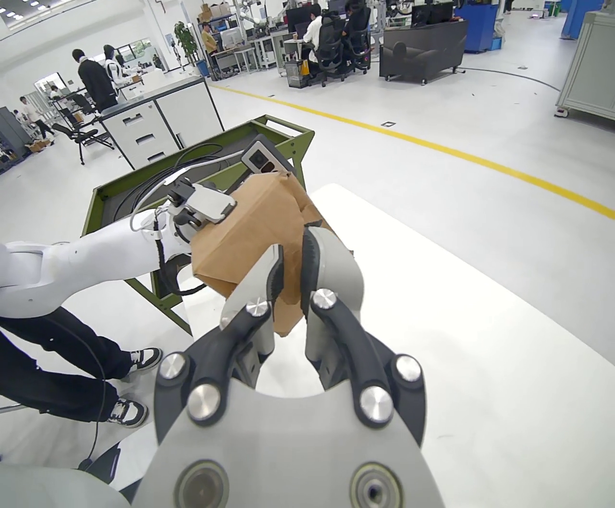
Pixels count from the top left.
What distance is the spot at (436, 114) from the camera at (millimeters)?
About 2321 mm
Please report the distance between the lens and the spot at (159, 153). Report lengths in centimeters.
About 164.0 cm
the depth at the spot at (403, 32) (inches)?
About 110.2 in
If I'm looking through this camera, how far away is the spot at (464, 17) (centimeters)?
About 332.9 cm
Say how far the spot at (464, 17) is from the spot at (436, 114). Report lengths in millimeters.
About 2926 mm
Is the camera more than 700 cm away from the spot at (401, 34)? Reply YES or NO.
NO
